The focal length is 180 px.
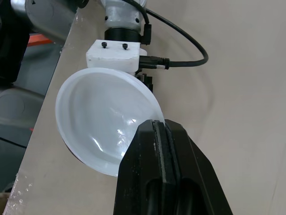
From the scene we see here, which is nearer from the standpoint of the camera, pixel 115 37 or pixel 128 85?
pixel 128 85

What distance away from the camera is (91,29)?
26.0 cm

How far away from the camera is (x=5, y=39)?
0.367 metres

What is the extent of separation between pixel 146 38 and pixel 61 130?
0.165 metres

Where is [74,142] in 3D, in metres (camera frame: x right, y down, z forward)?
(-0.046, 0.023, 0.116)

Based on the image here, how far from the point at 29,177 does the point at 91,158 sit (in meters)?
0.184

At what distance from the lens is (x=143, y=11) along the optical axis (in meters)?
0.212

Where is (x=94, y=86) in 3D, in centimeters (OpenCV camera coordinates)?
(-3.2, -1.4, 11.1)

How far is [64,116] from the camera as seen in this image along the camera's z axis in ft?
0.366

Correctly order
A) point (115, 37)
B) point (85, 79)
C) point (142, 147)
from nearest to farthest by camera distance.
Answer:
point (142, 147) → point (85, 79) → point (115, 37)

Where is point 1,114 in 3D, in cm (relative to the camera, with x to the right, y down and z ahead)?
(-30.5, 1.4, 36.9)

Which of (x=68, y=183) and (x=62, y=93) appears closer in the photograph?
(x=62, y=93)

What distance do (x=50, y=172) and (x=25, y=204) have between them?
52 millimetres

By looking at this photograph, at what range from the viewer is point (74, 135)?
11.6 cm

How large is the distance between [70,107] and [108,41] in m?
0.094

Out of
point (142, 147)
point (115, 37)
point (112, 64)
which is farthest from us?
point (115, 37)

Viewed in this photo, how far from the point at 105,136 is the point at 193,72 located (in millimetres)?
189

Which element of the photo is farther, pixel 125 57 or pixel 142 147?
pixel 125 57

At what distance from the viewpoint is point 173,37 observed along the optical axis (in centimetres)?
26.4

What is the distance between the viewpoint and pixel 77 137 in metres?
0.117

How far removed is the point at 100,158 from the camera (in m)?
0.119

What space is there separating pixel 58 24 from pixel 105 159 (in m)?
0.410

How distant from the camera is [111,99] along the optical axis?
0.117 metres
